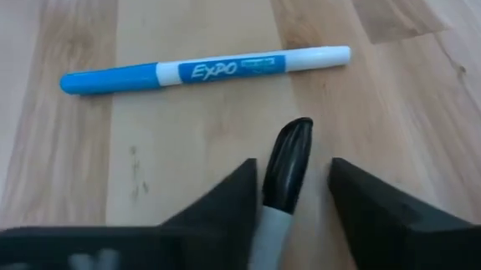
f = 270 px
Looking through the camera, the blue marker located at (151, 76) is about 3.8 inches away.
